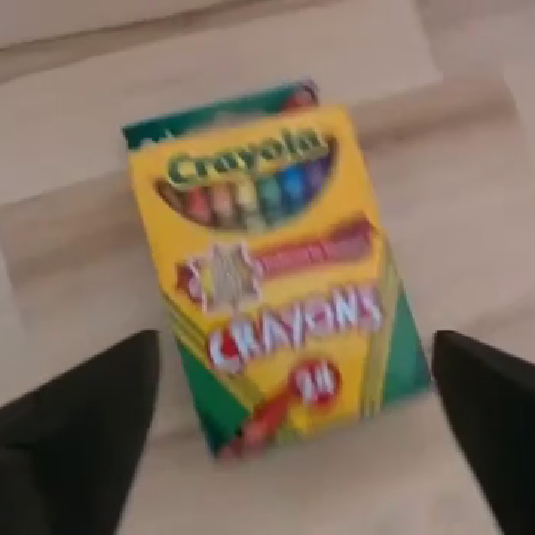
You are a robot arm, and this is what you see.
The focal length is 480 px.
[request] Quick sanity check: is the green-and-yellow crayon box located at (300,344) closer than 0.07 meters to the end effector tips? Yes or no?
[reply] yes
